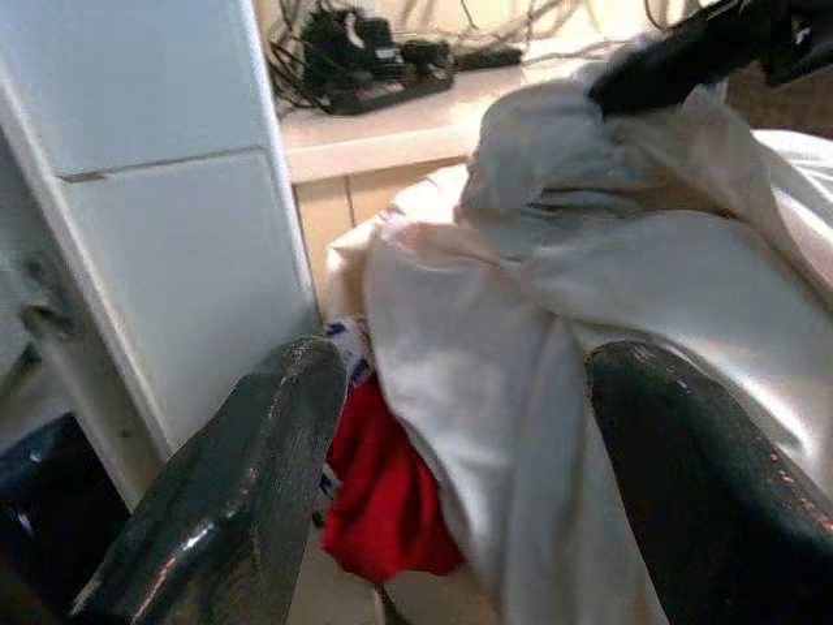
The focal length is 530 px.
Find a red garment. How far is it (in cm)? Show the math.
Pixel: (384, 509)
Edge pixels: (332, 501), (428, 468)
Size in the image = √((428 - 332)² + (501 - 468)²) = 102 px
Actual size ≈ 5.4 cm
Depth = focal length × actual size / size in the image = 530 × 5.4 / 102 = 28.1 cm
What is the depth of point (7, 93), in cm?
27.5
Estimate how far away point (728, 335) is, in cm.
21.6
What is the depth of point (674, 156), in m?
0.258
